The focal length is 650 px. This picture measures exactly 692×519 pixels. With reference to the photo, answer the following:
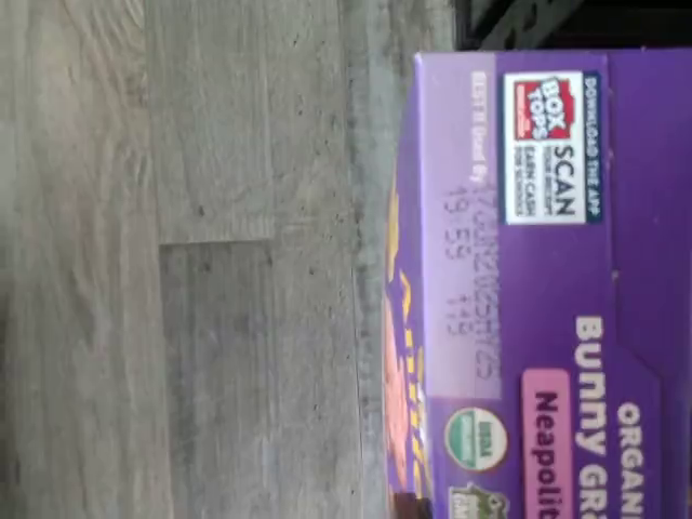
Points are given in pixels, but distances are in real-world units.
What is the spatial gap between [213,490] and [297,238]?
0.649 ft

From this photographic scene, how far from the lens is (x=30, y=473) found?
479mm

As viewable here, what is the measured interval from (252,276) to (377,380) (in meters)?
0.123

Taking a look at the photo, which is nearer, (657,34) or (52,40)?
(657,34)

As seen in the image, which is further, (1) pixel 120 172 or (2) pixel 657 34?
(1) pixel 120 172

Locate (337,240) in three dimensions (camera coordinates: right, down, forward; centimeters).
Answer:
(-1.3, -2.3, 49.1)

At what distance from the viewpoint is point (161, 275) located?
19.02 inches

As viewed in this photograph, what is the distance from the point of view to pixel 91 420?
0.482 meters

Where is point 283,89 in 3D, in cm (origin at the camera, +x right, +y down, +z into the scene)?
(-5.3, -13.5, 48.6)

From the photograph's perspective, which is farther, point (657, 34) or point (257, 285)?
point (257, 285)

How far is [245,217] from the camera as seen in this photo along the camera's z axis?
1.594 ft

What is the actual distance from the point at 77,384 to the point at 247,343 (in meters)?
0.126

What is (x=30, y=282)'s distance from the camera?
0.478 metres

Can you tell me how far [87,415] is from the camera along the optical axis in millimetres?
481

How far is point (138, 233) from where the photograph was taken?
482 millimetres

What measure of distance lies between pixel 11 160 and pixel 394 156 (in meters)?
0.279

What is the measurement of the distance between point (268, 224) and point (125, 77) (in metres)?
0.148

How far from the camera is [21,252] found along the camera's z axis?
47.7 centimetres

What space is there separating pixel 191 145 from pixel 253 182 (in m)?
0.052

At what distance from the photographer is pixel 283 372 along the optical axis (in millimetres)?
490

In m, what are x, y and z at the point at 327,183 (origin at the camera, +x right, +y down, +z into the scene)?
(-0.021, -0.066, 0.490)
